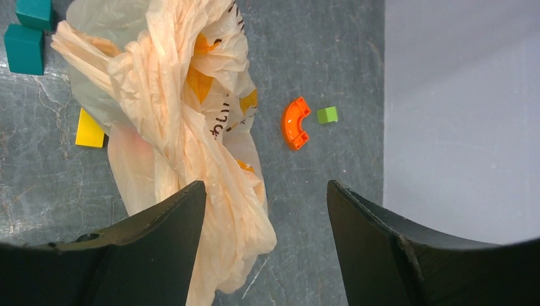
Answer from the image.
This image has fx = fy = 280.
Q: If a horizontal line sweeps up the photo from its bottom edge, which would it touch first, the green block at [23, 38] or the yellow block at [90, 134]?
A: the yellow block
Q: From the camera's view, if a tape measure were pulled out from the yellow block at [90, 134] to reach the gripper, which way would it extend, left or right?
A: right
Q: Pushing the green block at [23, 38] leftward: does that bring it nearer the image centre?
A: no
